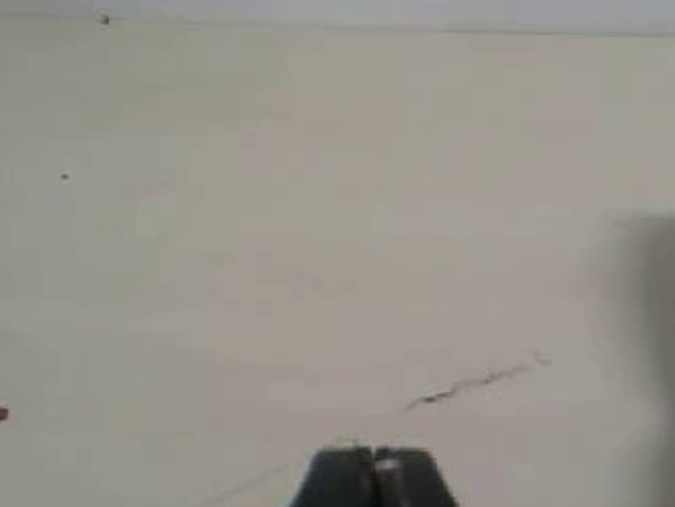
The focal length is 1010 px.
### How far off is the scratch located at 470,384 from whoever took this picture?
38.8 centimeters

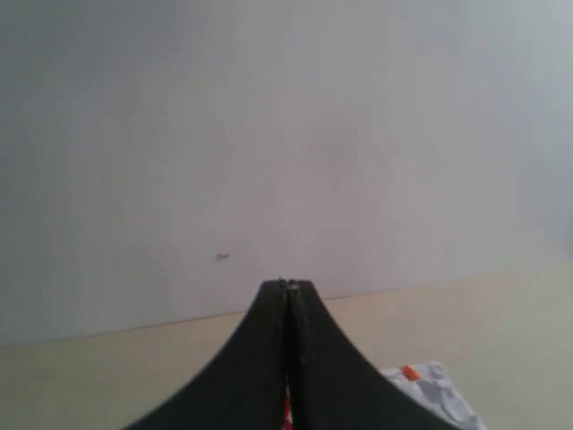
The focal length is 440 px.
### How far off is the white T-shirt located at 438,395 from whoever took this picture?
62.6 centimeters

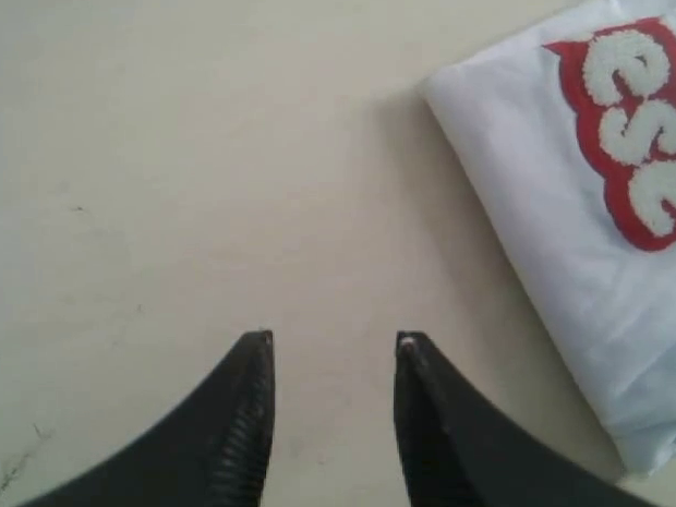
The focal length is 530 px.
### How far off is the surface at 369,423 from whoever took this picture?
27.0 centimeters

